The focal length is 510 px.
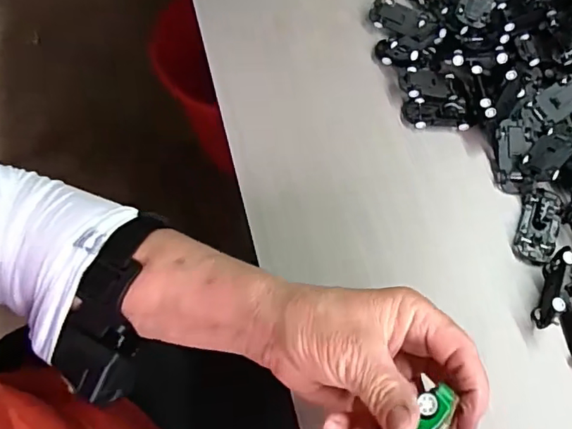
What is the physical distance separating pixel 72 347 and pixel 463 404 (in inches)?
9.10

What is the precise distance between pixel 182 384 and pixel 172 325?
152 mm

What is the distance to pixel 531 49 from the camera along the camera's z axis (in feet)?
1.400

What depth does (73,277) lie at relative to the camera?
1.113 feet

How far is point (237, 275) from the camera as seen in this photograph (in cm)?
30.8

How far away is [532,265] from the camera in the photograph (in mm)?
376

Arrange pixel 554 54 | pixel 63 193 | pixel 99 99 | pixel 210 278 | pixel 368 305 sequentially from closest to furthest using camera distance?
pixel 368 305, pixel 210 278, pixel 63 193, pixel 554 54, pixel 99 99

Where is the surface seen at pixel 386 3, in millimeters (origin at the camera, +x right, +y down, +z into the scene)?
(99, -206, 486)

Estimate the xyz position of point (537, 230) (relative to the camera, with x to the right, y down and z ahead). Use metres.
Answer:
(0.199, 0.014, 0.382)

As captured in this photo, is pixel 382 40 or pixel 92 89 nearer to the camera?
pixel 382 40

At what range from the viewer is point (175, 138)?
1.374m

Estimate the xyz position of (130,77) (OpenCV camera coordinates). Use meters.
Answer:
(-0.373, -0.342, 1.353)

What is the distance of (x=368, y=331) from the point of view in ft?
0.866

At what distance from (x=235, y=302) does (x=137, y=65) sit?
116.7 centimetres

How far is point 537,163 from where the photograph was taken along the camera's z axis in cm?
39.2

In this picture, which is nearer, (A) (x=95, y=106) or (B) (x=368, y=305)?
(B) (x=368, y=305)

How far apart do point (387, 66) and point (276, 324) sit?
0.291m

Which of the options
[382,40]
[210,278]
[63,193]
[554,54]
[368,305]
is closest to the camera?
[368,305]

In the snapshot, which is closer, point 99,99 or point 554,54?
point 554,54

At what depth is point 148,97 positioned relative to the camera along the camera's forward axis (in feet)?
4.431

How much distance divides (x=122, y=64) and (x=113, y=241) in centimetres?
113.3

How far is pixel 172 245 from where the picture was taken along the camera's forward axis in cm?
32.9

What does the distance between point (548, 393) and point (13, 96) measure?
4.769 ft
